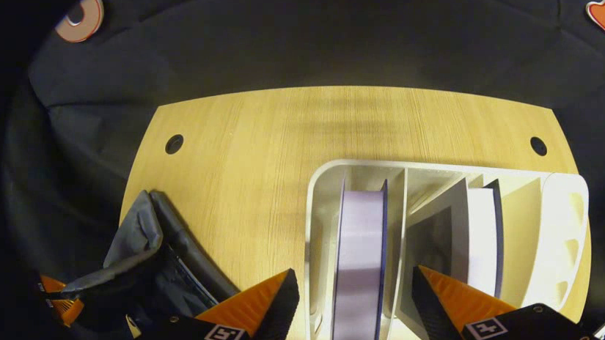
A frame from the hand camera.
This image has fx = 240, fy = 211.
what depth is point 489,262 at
Roughly 11 cm.
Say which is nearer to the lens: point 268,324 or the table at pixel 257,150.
Point 268,324 is the nearer one.
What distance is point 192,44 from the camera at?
Roughly 32 cm from the viewpoint.
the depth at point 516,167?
33 cm, roughly.
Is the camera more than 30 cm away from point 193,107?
yes
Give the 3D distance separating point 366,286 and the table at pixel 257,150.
I get 36 cm.
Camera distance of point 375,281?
About 12 cm.
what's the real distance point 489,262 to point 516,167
It comes to 38 cm.
